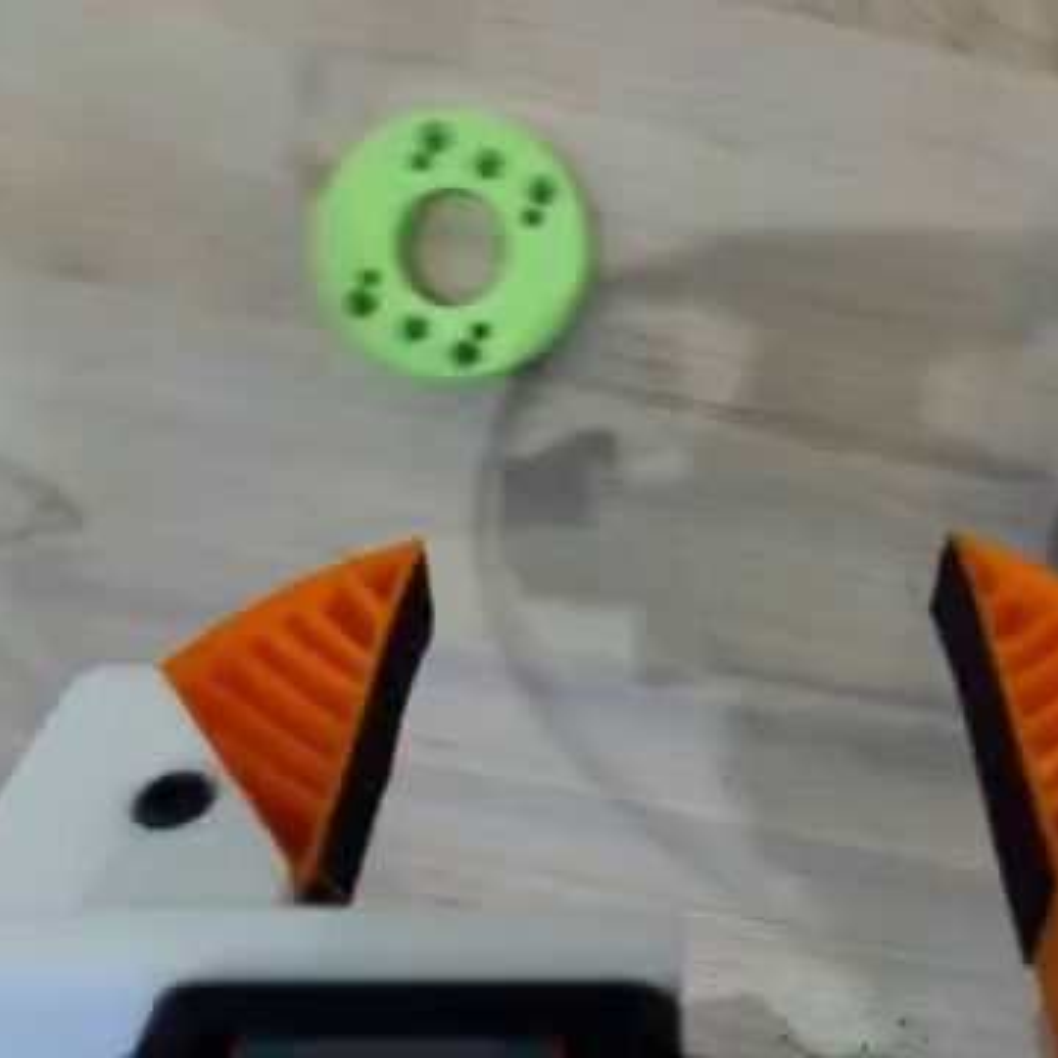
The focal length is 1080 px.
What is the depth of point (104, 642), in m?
0.391
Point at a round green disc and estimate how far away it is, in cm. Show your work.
Pixel: (442, 151)
Edge pixels: (312, 243), (592, 243)
Apparent span = 592 - 312 = 280 px
Physical span ≈ 9.1 cm
Depth = focal length · physical span / apparent span = 1080 · 9.1 / 280 = 35.1 cm
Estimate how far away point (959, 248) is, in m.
0.370
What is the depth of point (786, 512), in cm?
38.5
